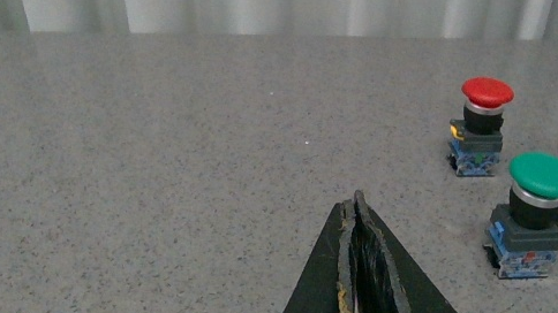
Operator: Trimming the picture strip by strip from its bottom, does the green-capped button at (541, 174) survive longer than the red-capped button at (484, 91)?
Robot: No
Operator: Which way, left or right, is the correct direction to pan the camera to centre the green-capped button at (541, 174)?
Robot: Right
Operator: In a 1x2 grid whose cells are indexed by decreasing x, which cell contains the green-capped button at (541, 174), column 0 or column 1?
Robot: Column 0
